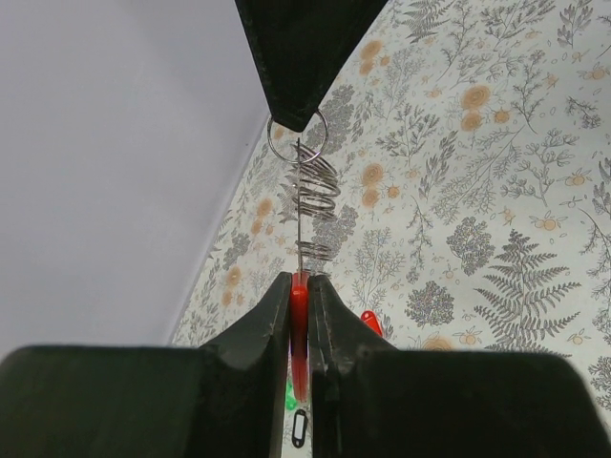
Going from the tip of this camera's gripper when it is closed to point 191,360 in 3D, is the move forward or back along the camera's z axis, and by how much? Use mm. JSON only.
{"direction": "back", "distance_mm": 117}

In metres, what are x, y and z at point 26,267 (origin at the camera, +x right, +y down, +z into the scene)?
(-0.453, 0.054, 0.590)

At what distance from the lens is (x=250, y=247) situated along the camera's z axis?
2.346ft

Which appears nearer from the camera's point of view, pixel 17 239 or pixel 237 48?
pixel 17 239

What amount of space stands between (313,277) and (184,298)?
0.728 metres

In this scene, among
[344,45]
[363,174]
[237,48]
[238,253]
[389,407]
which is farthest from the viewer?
[237,48]

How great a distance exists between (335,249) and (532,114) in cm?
32.1

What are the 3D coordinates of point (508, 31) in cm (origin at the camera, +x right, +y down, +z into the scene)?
(29.0, -29.2, 52.9)

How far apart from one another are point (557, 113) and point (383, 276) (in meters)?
0.294

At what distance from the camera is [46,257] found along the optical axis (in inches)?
23.93

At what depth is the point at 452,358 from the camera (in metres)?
0.033

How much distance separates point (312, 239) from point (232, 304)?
0.202 meters

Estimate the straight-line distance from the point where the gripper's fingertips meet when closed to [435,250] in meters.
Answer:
0.372

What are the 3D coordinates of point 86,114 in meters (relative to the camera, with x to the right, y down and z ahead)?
(-0.370, -0.199, 0.614)

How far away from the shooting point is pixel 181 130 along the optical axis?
0.737m

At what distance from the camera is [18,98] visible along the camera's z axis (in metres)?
0.547

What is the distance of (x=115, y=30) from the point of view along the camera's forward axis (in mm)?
622

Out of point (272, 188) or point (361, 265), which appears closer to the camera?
point (361, 265)

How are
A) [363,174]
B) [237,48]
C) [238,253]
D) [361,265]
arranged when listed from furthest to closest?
1. [237,48]
2. [238,253]
3. [363,174]
4. [361,265]

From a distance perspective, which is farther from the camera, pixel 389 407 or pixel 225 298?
pixel 225 298

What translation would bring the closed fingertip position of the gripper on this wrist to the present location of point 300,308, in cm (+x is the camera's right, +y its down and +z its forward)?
(0.1, 0.5, -3.0)

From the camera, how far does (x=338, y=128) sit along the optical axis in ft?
2.228

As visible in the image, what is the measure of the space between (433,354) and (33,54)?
0.725 metres

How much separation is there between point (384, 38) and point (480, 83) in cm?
24.5

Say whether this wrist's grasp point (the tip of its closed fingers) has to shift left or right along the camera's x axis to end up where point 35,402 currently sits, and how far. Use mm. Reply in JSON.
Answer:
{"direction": "left", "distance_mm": 19}

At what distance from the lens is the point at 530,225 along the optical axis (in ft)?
1.376

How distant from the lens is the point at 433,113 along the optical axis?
1.836 ft
